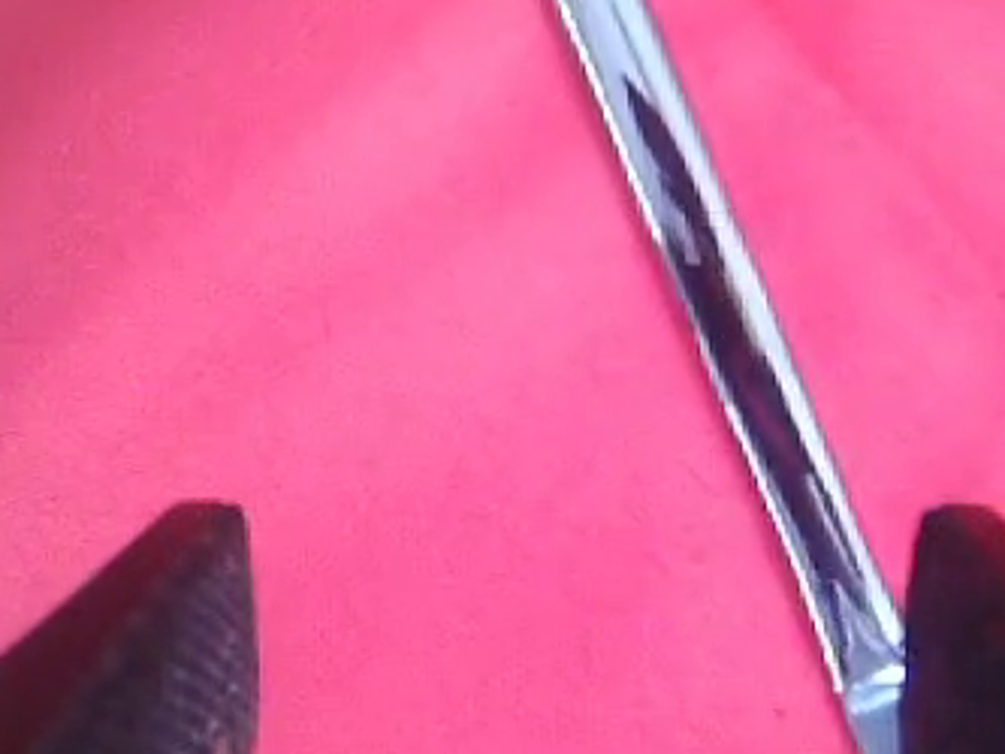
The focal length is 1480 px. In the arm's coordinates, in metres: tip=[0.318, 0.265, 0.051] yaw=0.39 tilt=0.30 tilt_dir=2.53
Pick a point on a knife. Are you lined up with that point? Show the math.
Knife: pixel (701, 291)
Going straight down, the gripper lands at: (645, 404)
Error right in the picture ≈ 0.007 m
Error up in the picture ≈ 0.014 m
Picture right, in the arm's axes = (cos(yaw), sin(yaw)) = (cos(0.39), sin(0.39)) = (0.925, 0.380)
Picture up, in the arm's axes = (-sin(yaw), cos(yaw)) = (-0.380, 0.925)
Move = error right * picture right + error up * picture up = 0.007 * (0.925, 0.380) + 0.014 * (-0.380, 0.925) = (0.001, 0.016) m
New position = tip + move = (0.318, 0.265) + (0.001, 0.016) = (0.319, 0.281) m
Distance to move = sqrt(0.001^2 + 0.016^2) = 0.016 m
Lined up (within 0.02 m)? 0.016 < 0.02, so yes
